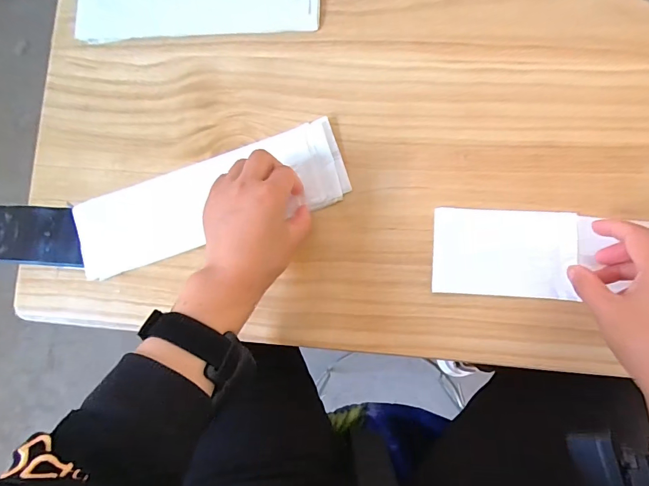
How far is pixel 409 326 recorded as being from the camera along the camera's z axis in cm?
36.6

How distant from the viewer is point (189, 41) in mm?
436

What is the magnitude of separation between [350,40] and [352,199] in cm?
16.3

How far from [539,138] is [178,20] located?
1.275ft

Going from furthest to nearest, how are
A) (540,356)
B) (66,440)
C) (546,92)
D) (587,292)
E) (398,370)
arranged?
(398,370) → (546,92) → (540,356) → (587,292) → (66,440)

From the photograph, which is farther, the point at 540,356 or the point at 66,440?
the point at 540,356

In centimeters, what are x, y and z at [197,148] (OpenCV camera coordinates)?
(-12.8, -9.4, 41.8)

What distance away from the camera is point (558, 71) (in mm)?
379

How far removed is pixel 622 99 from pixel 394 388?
682mm

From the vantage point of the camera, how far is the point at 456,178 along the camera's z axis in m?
0.381

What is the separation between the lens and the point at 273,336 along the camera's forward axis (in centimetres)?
38.1

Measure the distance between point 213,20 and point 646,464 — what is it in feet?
1.756

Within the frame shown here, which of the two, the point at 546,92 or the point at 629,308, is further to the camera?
the point at 546,92

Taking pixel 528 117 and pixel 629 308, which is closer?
pixel 629 308

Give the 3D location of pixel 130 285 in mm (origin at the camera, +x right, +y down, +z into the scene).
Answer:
(-197, 45, 411)

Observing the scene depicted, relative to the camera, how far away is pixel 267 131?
16.16 inches

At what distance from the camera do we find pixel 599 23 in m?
0.383

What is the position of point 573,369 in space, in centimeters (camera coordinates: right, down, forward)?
(21.1, 10.8, 32.9)

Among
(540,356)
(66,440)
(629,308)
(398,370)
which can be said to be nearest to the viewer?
(66,440)

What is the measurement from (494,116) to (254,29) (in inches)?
10.34

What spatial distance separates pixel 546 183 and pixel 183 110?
1.197 feet

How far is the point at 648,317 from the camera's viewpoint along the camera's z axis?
0.258 metres

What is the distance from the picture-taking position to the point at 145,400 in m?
0.258
